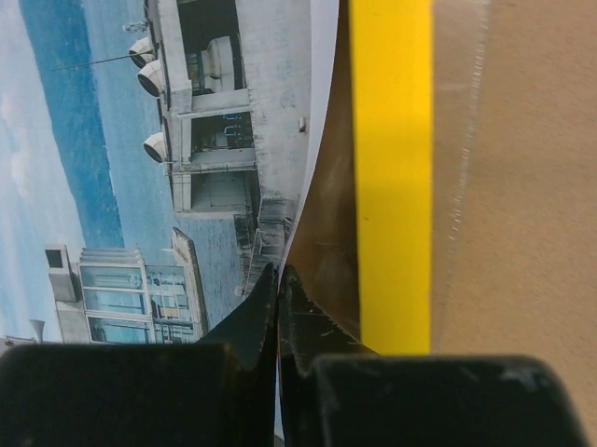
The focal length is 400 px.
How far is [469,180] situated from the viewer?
0.13 metres

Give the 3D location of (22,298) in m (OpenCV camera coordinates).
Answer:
(-0.135, 0.037, 0.190)

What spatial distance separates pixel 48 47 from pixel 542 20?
171 millimetres

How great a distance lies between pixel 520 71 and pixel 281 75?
0.236 feet

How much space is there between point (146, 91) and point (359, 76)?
82 millimetres

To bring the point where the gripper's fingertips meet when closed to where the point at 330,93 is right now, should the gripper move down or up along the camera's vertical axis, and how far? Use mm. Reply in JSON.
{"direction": "up", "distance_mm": 62}

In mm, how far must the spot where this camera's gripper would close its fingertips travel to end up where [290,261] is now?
6

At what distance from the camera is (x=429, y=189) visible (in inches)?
4.62

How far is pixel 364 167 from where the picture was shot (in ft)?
0.40

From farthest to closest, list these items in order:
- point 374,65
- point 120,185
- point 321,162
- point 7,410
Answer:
point 120,185 → point 321,162 → point 374,65 → point 7,410

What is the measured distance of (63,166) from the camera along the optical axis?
166 mm

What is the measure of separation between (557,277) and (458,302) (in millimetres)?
29

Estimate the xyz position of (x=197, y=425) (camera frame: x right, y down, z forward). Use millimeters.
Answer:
(-8, 16, 31)

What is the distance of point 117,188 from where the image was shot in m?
0.16

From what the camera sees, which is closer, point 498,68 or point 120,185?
point 498,68

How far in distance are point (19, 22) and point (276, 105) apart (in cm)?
11.2

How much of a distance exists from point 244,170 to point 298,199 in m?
0.02

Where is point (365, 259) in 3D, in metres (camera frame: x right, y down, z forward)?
(0.021, 0.011, 0.127)

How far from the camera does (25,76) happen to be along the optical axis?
160mm

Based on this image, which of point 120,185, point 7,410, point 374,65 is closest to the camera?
point 7,410

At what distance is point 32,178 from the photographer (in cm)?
17.1

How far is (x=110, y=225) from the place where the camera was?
16.6 centimetres

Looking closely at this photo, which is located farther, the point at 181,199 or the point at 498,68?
the point at 181,199

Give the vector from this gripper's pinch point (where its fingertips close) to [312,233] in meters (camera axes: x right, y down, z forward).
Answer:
(0.012, -0.016, -0.003)

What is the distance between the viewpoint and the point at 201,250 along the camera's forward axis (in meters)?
0.16

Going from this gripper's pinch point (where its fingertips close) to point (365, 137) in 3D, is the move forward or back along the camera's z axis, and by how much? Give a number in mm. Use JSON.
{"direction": "back", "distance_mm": 31}

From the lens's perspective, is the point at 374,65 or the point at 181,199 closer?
the point at 374,65
